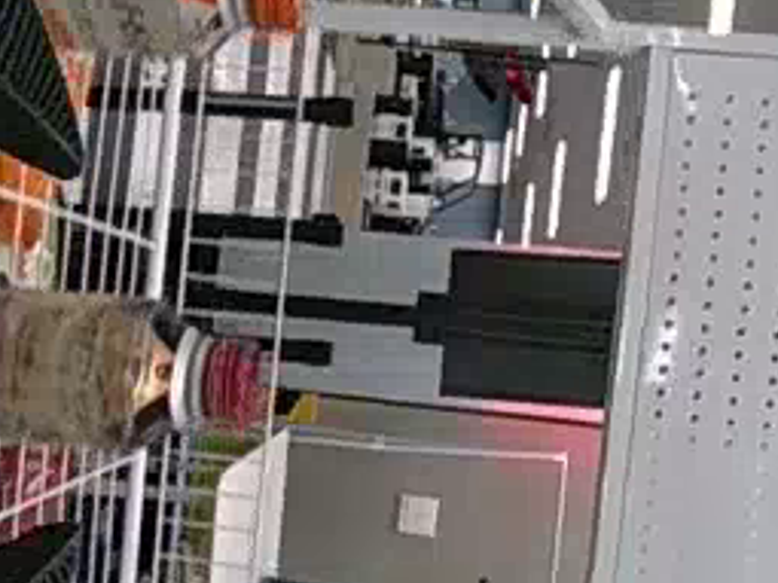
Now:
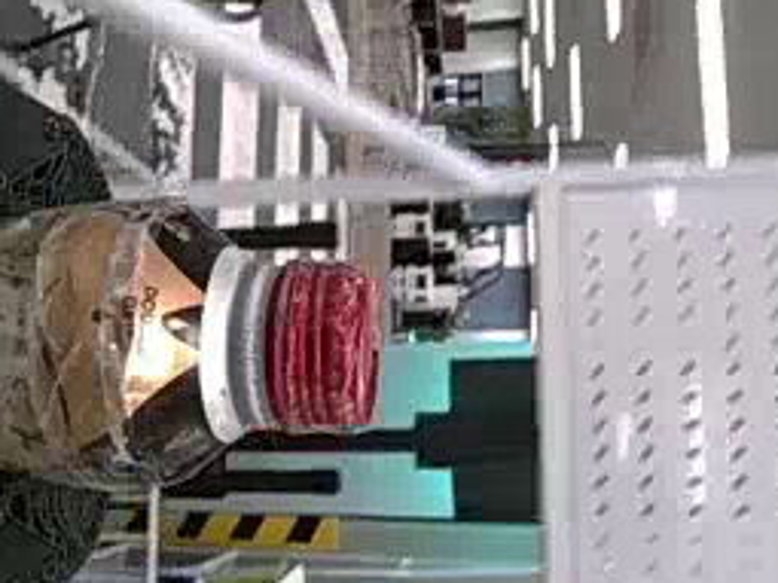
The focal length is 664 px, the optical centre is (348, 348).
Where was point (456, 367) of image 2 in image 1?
[456, 257]
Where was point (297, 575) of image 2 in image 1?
[283, 438]
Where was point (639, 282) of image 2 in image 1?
[725, 140]
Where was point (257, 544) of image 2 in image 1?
hidden
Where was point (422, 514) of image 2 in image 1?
[397, 397]
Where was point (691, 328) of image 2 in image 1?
[761, 183]
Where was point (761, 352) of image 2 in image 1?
out of view
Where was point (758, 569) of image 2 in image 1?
out of view
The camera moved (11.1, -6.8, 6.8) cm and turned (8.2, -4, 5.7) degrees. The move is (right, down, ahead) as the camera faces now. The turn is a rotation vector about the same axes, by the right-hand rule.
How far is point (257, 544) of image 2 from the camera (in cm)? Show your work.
Same point in image 1: hidden, so can't triangulate
Estimated depth ≈ 212.6 cm
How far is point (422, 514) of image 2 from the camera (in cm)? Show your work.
Same point in image 1: (397, 397)
Lens distortion: small
With the camera's turn undone = (397, 397) rotated by (-8.2, 4, -5.7) degrees = (455, 487)
Parallax in x = 455 - 422 = 33 px
Pixels from centre = 455 - 348 = 107 px
Depth = (focal length * move right - pixels from centre * move ahead) / parallax = (664 * 11.1 - 107 * 6.8) / 33 = (7370.4 - 727.6) / 33 = 6642.8 / 33 = 201.3 cm
